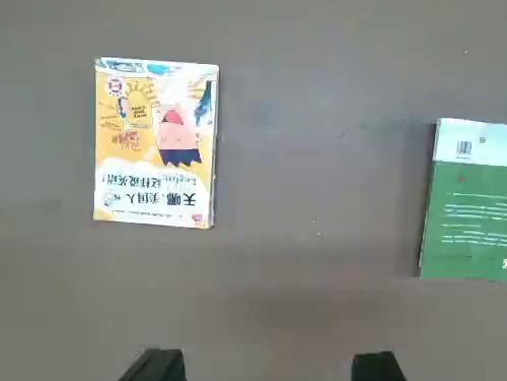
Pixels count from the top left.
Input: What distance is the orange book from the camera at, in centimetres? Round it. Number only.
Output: 58
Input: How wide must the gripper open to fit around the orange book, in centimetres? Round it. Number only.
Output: 18
